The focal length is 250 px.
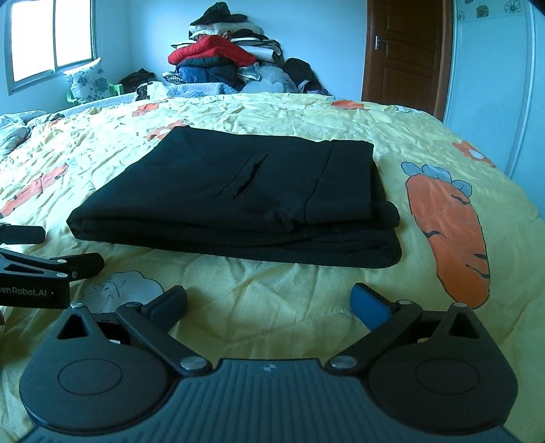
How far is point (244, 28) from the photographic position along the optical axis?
66.74 inches

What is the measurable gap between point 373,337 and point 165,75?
2.104m

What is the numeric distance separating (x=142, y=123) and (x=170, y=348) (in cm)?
57.6

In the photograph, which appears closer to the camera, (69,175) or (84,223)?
(84,223)

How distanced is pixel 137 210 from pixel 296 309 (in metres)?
0.127

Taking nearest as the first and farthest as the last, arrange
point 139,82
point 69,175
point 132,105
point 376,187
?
point 376,187
point 69,175
point 132,105
point 139,82

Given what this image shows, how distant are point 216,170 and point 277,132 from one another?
200mm

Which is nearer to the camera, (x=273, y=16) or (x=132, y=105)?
(x=132, y=105)

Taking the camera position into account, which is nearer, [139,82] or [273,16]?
[273,16]

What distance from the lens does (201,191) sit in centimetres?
19.5

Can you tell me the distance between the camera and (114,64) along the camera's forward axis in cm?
201.0

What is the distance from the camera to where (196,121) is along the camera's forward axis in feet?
1.517

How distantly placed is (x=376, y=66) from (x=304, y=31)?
2.433 feet

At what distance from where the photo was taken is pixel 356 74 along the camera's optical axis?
1.977 meters

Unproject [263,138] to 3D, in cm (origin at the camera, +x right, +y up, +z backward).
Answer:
(-0.6, 10.2, -27.3)

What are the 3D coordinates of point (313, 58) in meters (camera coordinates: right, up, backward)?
(0.411, 1.595, -1.976)

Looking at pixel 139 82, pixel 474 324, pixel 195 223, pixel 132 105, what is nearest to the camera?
pixel 474 324

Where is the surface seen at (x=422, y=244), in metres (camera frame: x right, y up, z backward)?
(0.117, -0.011, -0.170)

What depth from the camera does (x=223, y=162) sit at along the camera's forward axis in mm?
238

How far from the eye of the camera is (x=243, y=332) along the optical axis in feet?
0.410

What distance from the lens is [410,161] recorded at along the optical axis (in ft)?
0.970

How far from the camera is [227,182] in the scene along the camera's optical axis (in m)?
0.206

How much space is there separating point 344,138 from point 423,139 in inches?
6.34
